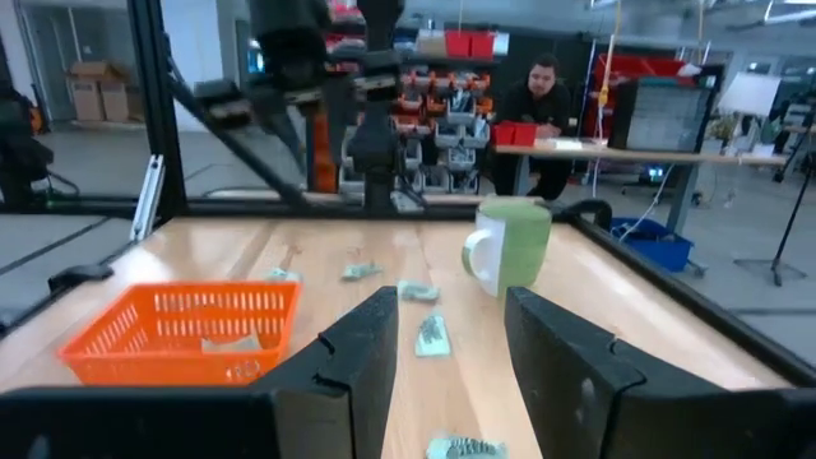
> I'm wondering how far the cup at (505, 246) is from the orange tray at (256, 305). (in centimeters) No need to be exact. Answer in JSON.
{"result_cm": 27}
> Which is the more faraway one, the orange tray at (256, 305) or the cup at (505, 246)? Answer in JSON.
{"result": "cup"}
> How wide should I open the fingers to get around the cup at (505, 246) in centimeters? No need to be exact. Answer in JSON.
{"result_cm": 9}
